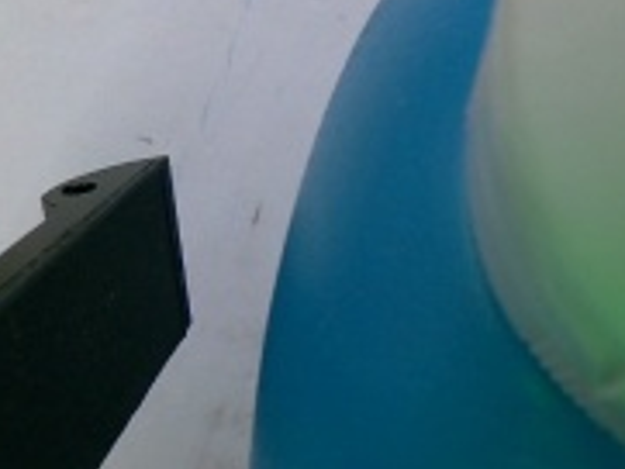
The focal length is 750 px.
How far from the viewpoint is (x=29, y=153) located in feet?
0.756

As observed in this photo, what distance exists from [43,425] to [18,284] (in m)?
0.014

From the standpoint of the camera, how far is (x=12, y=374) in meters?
0.077

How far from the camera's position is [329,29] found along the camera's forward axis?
23.2cm

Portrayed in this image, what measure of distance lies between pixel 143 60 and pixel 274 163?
0.051m

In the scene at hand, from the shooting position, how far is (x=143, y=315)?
10.3cm

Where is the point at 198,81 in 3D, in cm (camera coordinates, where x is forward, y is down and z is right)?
(23.1, -4.6, -3.3)

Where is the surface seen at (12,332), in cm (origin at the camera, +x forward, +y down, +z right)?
(7.7, 0.9, -2.7)

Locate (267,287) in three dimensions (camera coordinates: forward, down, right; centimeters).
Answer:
(21.6, 1.4, -1.1)

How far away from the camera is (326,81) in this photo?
228 millimetres

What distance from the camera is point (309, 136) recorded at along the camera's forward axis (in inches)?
8.84

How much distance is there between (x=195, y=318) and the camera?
215 mm

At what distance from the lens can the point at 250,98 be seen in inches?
9.01

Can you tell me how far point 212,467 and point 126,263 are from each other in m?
0.122

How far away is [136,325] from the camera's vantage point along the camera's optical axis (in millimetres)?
100

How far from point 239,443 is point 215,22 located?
123 millimetres

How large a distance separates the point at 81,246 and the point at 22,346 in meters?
0.014
